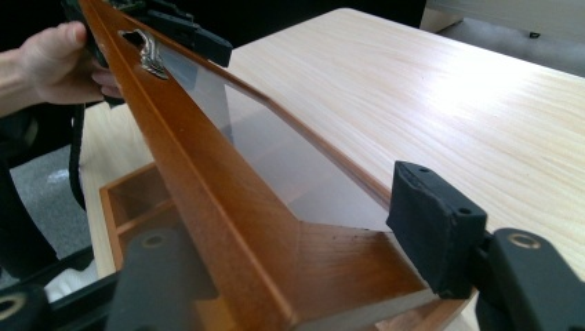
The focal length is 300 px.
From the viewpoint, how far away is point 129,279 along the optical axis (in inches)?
2.26

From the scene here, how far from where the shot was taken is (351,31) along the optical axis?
59.2 cm

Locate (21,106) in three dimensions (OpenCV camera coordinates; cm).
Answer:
(-30.8, -6.8, 33.9)

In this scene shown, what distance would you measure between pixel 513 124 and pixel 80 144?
576mm

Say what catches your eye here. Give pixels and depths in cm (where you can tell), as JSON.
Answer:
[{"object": "lid", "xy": [228, 207], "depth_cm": 6.4}, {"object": "metal latch", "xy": [148, 47]}]

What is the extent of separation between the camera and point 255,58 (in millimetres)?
563

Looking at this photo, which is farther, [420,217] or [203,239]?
[420,217]

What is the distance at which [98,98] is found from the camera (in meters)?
0.347

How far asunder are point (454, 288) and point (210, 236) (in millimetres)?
64

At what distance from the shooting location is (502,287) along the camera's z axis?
6.2cm

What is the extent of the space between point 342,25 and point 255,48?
18.7 cm

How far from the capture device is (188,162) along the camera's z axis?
73mm

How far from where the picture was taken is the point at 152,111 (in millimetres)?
90

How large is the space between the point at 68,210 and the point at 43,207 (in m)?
0.145

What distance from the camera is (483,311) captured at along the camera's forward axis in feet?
0.230

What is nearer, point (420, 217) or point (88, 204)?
point (420, 217)

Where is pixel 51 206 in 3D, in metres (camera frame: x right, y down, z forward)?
(-1.092, 0.182, 1.354)

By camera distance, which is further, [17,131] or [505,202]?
[17,131]
